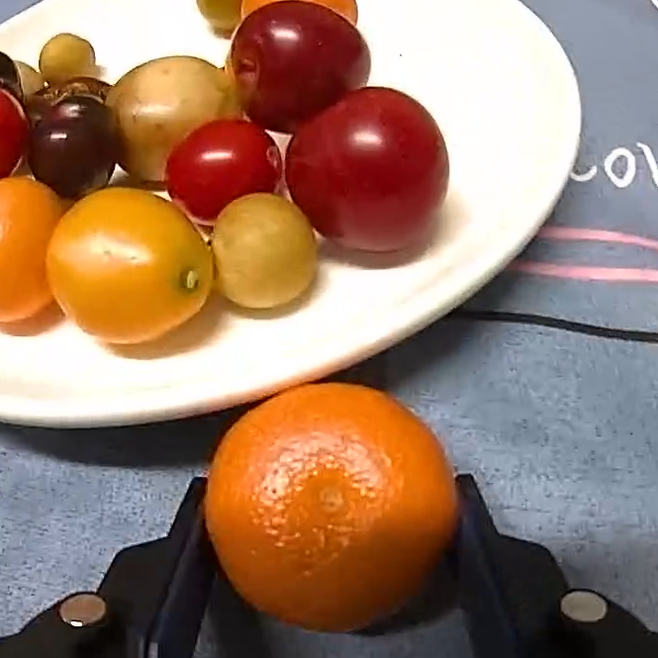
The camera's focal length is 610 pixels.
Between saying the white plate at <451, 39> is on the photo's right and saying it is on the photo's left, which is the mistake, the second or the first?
the second
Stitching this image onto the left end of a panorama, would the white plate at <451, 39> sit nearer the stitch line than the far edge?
yes
